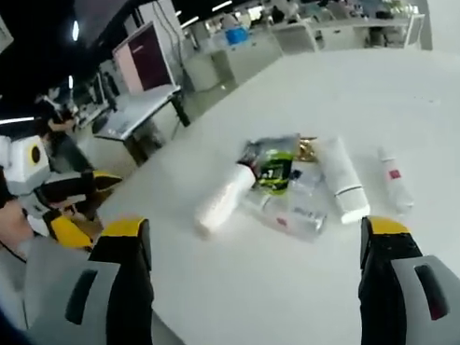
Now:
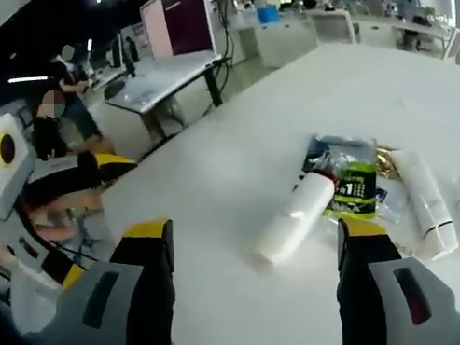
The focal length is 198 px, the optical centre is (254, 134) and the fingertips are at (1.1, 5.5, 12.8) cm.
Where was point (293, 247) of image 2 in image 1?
[224, 218]
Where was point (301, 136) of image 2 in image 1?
[240, 142]
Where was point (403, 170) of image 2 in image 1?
[318, 153]
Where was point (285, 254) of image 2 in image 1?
[219, 223]
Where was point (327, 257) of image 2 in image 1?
[253, 224]
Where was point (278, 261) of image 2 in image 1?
[214, 229]
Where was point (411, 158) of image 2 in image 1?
[330, 143]
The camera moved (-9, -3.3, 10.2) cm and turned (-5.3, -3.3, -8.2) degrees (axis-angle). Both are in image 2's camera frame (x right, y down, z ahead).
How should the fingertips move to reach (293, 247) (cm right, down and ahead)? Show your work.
In image 1: (224, 218)
Lens distortion: too large to triangulate
Depth by eye ≈ 17.8 cm
Right of the camera ≈ 4.1 cm
Down from the camera ≈ 11.8 cm
Offset = (right, down, depth) − fingertips = (4.1, 11.8, 17.8) − (1.1, 5.5, 12.8) = (3.0, 6.3, 5.0) cm
If I closed now, would that point be between the fingertips? no
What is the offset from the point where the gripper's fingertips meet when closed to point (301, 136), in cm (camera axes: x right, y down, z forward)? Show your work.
In image 1: (240, 142)
Lens distortion: small
Without the rotation = (240, 142) rotated by (5.3, 3.3, 8.2) degrees = (252, 122)
Parallax in x = 252 − 301 = -49 px
Pixels from centre = 252 − 254 = -2 px
Depth = (focal length × move right − pixels from centre × move ahead) / parallax = (198 × (-9) − (-2) × 10.2) / (-49) = (-1782 − (-20.4)) / (-49) = -1761.6 / (-49) = 36.0 cm
Right of the camera ≈ 8.8 cm
Down from the camera ≈ 0.5 cm
Offset = (right, down, depth) − fingertips = (8.8, 0.5, 36.0) − (1.1, 5.5, 12.8) = (7.7, -5.0, 23.2) cm
If I closed now, would that point be between the fingertips? no
